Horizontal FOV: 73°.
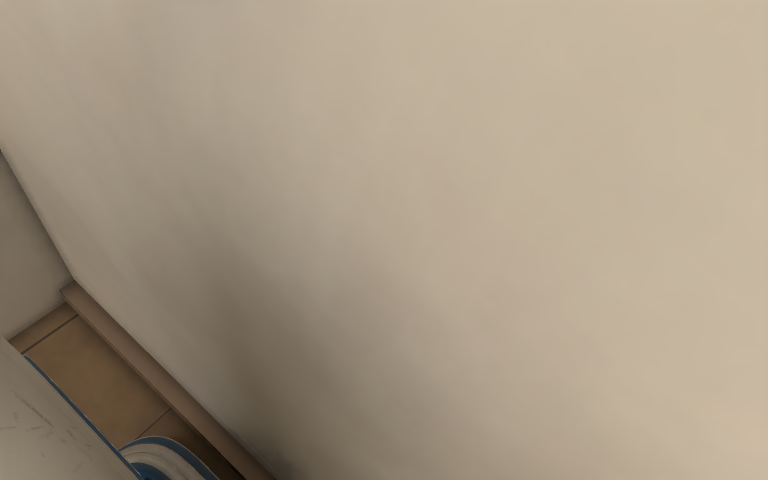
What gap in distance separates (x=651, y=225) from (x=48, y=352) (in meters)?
1.374

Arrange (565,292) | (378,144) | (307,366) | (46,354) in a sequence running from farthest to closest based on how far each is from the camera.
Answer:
1. (46,354)
2. (307,366)
3. (378,144)
4. (565,292)

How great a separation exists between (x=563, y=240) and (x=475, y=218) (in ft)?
0.145

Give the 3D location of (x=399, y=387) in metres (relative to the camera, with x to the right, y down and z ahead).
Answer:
(0.013, 0.121, 0.424)

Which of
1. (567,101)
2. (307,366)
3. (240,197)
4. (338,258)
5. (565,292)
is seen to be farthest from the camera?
(307,366)

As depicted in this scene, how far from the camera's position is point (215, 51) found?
0.307 meters

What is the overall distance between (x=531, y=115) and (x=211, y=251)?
0.398 metres

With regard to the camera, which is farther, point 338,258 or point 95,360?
point 95,360

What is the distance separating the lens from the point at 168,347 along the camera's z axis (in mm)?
990

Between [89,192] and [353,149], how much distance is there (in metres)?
0.549

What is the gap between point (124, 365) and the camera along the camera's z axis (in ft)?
4.031

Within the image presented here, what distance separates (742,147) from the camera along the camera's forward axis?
0.159 metres

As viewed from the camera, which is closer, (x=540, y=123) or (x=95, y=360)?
(x=540, y=123)

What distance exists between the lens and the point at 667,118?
0.168m

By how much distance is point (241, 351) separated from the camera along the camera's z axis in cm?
67.1

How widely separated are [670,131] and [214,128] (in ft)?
0.957

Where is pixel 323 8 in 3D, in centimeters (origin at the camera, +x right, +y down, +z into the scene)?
(-2.7, -10.5, 23.4)

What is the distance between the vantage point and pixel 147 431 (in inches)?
45.69

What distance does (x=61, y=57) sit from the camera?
18.37 inches

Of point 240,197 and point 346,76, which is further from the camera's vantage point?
point 240,197

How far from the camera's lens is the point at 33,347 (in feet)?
3.967

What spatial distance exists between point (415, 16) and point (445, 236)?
112mm

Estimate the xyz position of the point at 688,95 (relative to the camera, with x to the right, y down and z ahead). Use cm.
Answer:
(9.4, -4.5, 16.0)
